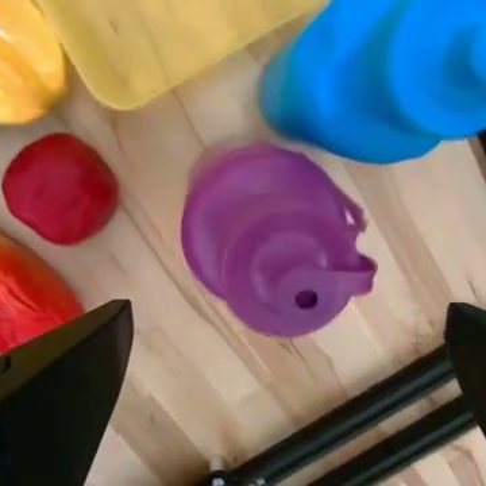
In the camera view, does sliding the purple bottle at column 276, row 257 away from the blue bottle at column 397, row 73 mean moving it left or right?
left

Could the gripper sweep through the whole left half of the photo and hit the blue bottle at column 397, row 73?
no

